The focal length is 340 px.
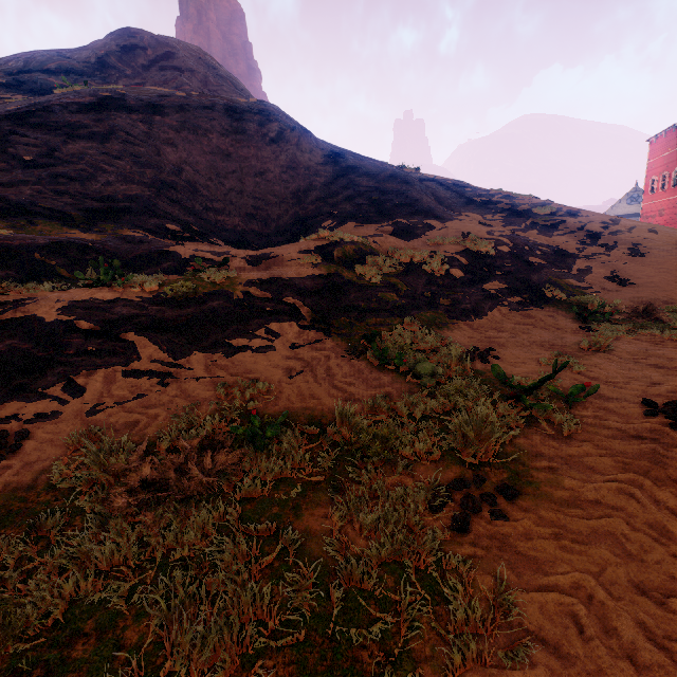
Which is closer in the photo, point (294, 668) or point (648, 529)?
point (294, 668)

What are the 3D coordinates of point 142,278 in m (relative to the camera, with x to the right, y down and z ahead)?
(-3.72, -1.13, 6.41)

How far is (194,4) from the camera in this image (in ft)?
212

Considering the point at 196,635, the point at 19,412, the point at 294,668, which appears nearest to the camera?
the point at 294,668

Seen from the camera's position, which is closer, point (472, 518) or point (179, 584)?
point (179, 584)

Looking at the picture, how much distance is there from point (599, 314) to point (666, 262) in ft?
20.4

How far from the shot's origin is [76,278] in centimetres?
742

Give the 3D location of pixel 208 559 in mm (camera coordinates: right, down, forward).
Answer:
(-932, 1586, 2434)

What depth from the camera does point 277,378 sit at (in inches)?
205

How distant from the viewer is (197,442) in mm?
3549

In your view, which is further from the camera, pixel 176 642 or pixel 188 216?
pixel 188 216

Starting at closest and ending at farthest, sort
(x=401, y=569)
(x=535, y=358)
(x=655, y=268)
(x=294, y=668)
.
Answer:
(x=294, y=668) → (x=401, y=569) → (x=535, y=358) → (x=655, y=268)

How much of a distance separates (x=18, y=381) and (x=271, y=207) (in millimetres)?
12098

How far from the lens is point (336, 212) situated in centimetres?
1458

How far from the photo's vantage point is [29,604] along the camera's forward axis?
2.12m

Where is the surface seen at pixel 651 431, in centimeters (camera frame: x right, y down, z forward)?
(335, 99, 362)

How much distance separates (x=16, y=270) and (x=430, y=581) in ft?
29.7

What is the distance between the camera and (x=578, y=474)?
3043mm

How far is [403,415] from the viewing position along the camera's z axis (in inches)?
170

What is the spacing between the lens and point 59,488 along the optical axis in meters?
3.29

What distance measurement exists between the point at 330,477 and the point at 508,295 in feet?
27.3

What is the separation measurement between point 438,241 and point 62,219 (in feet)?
37.5

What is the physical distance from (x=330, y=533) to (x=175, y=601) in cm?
110
